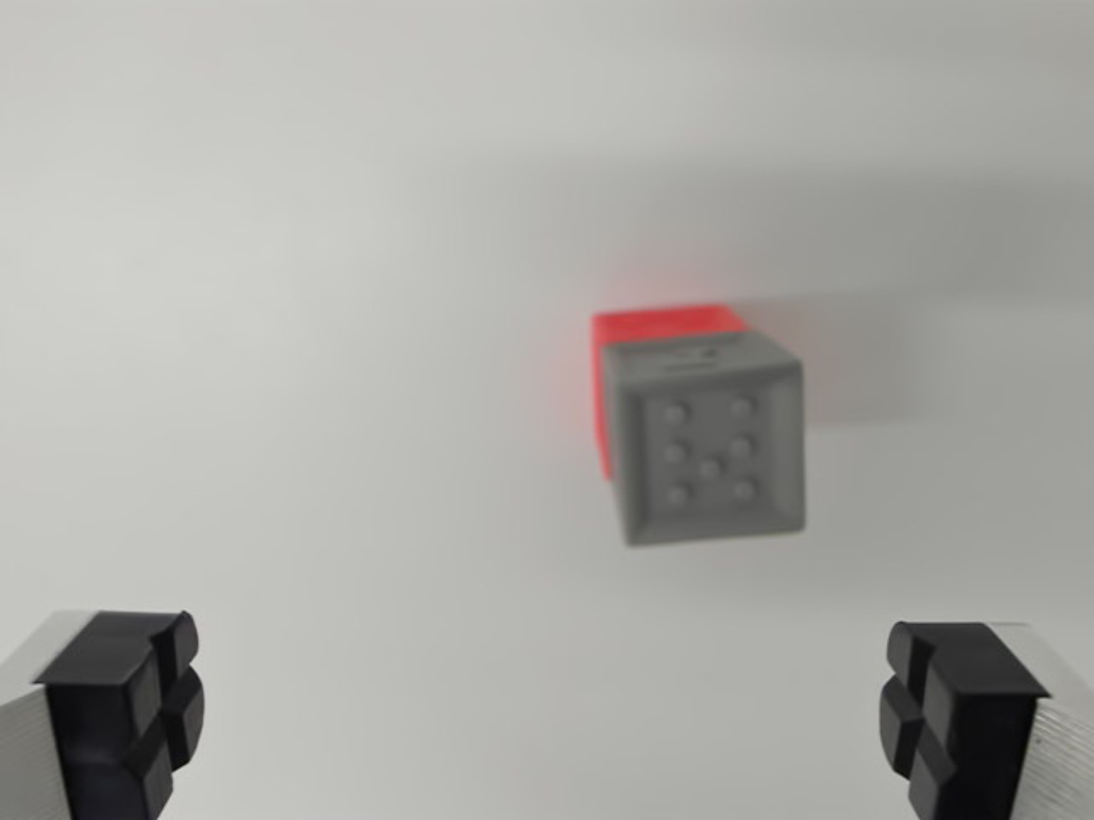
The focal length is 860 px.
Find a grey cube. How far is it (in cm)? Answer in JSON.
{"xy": [705, 409], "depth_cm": 25.7}
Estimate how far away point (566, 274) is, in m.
0.347
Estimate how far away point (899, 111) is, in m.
0.335
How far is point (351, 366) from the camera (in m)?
0.353
